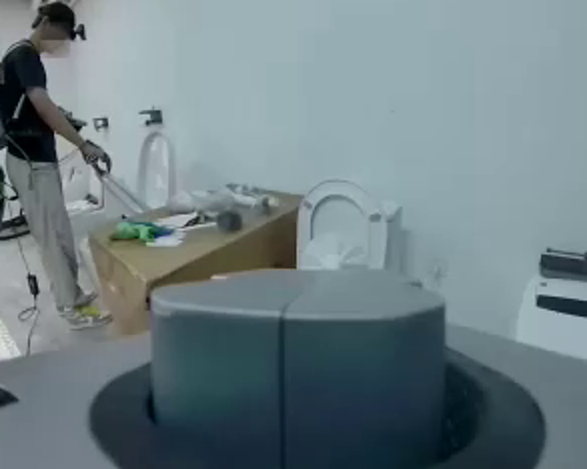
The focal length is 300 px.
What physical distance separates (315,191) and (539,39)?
3.025 feet

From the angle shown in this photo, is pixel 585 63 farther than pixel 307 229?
No

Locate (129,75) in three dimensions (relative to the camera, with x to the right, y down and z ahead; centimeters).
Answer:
(-136.4, -121.4, 208.1)

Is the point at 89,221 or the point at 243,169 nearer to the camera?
the point at 243,169

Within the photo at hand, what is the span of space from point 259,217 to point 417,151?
675 millimetres

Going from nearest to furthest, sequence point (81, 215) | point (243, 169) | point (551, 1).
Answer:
point (551, 1) → point (243, 169) → point (81, 215)

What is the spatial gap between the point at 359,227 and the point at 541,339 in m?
0.647

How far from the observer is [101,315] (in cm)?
162.6

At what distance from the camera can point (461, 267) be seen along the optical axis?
1.080m

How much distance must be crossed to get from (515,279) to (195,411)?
1.233m

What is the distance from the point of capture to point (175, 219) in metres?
1.247

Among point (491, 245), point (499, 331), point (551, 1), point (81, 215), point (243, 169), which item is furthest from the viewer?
point (81, 215)

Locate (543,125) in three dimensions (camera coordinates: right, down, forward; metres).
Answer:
(0.791, -0.309, 0.724)

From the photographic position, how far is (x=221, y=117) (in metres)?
1.573

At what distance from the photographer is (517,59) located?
2.260 ft

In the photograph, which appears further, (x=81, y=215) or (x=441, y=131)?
(x=81, y=215)

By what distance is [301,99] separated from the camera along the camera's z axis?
122.7cm

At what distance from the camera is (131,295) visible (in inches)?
37.06

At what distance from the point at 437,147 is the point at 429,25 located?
44.0 cm

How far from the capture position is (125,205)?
2.149 meters

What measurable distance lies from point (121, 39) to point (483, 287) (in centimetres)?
299.8

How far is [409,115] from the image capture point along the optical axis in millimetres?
980

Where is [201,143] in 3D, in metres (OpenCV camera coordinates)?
(-0.571, -0.536, 1.758)
